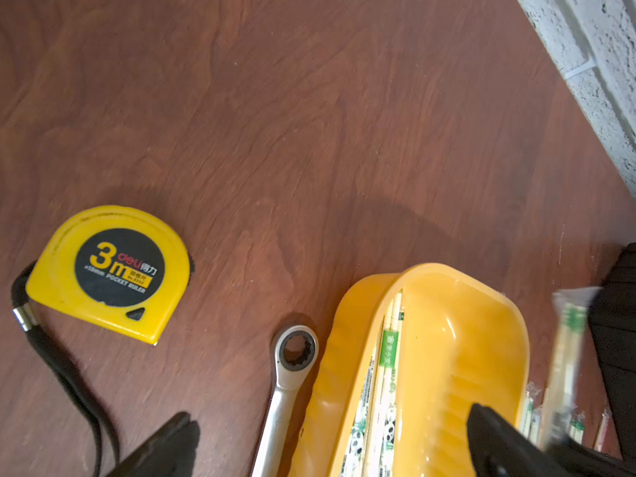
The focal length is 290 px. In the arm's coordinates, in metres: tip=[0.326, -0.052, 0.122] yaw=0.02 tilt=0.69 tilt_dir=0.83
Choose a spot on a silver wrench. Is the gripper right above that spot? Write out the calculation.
Silver wrench: pixel (289, 371)
Where the gripper would land: (257, 334)
Error right in the image: about 0.020 m
Error up in the image: about -0.024 m
Image right, in the arm's axes = (cos(yaw), sin(yaw)) = (cos(0.02), sin(0.02)) = (1.000, 0.020)
Image up, in the arm's axes = (-sin(yaw), cos(yaw)) = (-0.020, 1.000)
Move = error right * image right + error up * image up = 0.020 * (1.000, 0.020) + (-0.024) * (-0.020, 1.000) = (0.020, -0.024) m
New position = tip + move = (0.326, -0.052) + (0.020, -0.024) = (0.346, -0.076) m
Distance to move = sqrt(0.020^2 + (-0.024)^2) = 0.031 m
Lined up (within 0.02 m)? 0.031 >= 0.02, so no
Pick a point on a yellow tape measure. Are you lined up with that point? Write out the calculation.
Yellow tape measure: pixel (113, 270)
Where the gripper would land: (257, 334)
Error right in the image: about -0.072 m
Error up in the image: about 0.043 m
Image right, in the arm's axes = (cos(yaw), sin(yaw)) = (cos(0.02), sin(0.02)) = (1.000, 0.020)
Image up, in the arm's axes = (-sin(yaw), cos(yaw)) = (-0.020, 1.000)
Move = error right * image right + error up * image up = -0.072 * (1.000, 0.020) + 0.043 * (-0.020, 1.000) = (-0.073, 0.042) m
New position = tip + move = (0.326, -0.052) + (-0.073, 0.042) = (0.253, -0.010) m
Distance to move = sqrt((-0.073)^2 + 0.042^2) = 0.084 m
Lined up (within 0.02 m)? 0.084 >= 0.02, so no
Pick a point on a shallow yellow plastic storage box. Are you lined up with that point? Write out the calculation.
Shallow yellow plastic storage box: pixel (463, 348)
Where the gripper would land: (257, 334)
Error right in the image: about 0.182 m
Error up in the image: about -0.032 m
Image right, in the arm's axes = (cos(yaw), sin(yaw)) = (cos(0.02), sin(0.02)) = (1.000, 0.020)
Image up, in the arm's axes = (-sin(yaw), cos(yaw)) = (-0.020, 1.000)
Move = error right * image right + error up * image up = 0.182 * (1.000, 0.020) + (-0.032) * (-0.020, 1.000) = (0.183, -0.028) m
New position = tip + move = (0.326, -0.052) + (0.183, -0.028) = (0.509, -0.080) m
Distance to move = sqrt(0.183^2 + (-0.028)^2) = 0.185 m
Lined up (within 0.02 m)? 0.185 >= 0.02, so no
